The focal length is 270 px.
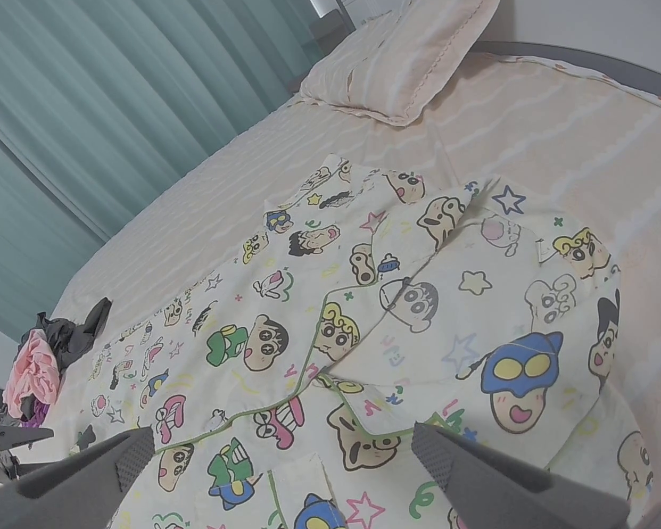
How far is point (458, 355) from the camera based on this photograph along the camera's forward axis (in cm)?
16.2

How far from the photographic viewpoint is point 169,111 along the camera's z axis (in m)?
1.184

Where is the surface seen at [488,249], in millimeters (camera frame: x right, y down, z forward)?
(123, -13, 205)

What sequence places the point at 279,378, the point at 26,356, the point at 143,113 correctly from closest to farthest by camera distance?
the point at 279,378, the point at 26,356, the point at 143,113

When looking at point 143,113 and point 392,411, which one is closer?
point 392,411

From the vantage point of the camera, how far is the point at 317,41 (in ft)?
4.097

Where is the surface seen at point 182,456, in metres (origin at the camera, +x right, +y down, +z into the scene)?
(-0.124, 0.168, 0.182)

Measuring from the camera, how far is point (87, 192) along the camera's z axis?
3.877 ft

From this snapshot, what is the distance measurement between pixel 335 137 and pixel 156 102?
122.0 cm

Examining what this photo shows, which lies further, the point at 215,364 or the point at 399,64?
the point at 399,64

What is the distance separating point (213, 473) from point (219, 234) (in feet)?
1.260

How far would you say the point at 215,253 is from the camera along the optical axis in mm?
418

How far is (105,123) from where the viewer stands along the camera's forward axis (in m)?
1.064

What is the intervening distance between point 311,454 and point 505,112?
0.473 metres

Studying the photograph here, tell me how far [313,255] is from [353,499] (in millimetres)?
219

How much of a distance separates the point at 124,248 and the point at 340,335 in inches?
38.86

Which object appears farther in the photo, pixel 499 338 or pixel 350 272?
pixel 350 272

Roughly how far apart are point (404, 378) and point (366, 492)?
0.247 ft

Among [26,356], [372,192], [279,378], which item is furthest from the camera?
[26,356]

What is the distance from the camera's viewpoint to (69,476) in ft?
0.106

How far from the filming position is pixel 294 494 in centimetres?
14.0

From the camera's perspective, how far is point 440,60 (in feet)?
1.435

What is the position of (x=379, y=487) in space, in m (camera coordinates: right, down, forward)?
(0.033, 0.122, 0.126)
